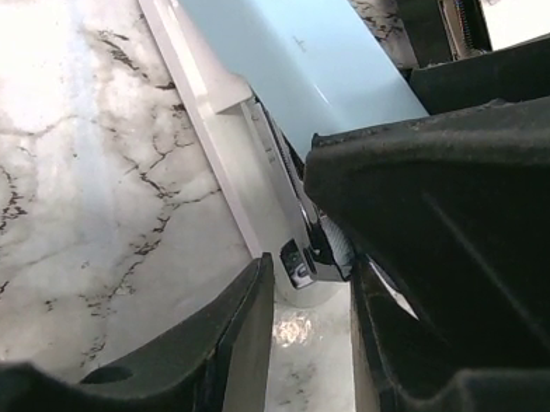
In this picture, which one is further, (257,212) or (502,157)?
(257,212)

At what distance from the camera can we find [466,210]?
0.253 ft

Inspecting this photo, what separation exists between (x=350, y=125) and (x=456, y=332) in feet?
0.152

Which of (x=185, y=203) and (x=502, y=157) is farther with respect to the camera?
(x=185, y=203)

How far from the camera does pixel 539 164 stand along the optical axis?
0.062 meters

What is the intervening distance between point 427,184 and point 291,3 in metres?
0.059

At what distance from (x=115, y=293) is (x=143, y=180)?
3.0 cm

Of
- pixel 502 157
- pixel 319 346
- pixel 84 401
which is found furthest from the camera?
pixel 319 346

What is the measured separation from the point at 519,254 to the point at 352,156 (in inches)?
1.34

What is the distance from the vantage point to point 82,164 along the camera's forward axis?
141 mm

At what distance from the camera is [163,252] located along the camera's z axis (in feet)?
0.491

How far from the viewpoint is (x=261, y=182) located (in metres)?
0.153

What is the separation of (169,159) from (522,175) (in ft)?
0.345

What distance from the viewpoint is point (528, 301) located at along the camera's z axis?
7.7cm

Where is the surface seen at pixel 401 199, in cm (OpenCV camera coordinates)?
(2.1, -0.1, 8.9)

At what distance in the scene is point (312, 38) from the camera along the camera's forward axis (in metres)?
0.117

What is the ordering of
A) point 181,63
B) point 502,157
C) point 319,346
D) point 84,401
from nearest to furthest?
point 84,401, point 502,157, point 181,63, point 319,346

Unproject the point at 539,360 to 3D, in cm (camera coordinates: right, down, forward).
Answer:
(4.1, 2.4, 8.1)

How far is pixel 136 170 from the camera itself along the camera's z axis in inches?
5.81

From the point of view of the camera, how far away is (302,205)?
0.483ft

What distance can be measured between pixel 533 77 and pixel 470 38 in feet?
0.280

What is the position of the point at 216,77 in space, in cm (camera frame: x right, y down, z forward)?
(-1.4, -3.2, 14.1)
